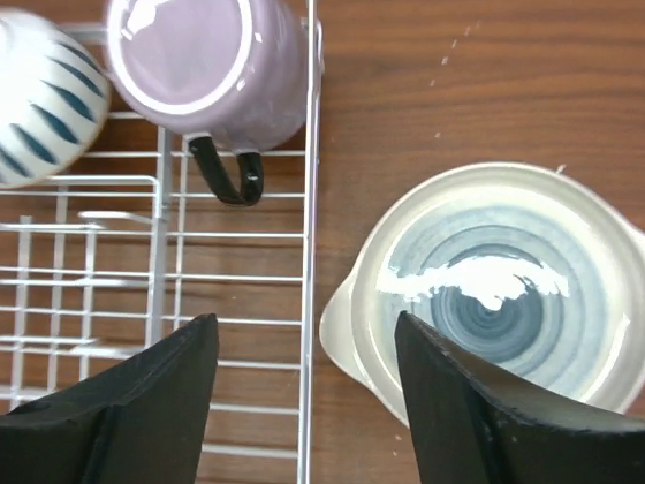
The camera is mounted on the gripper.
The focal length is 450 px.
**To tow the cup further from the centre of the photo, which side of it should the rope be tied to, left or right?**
left

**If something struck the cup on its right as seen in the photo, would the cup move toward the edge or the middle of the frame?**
the edge

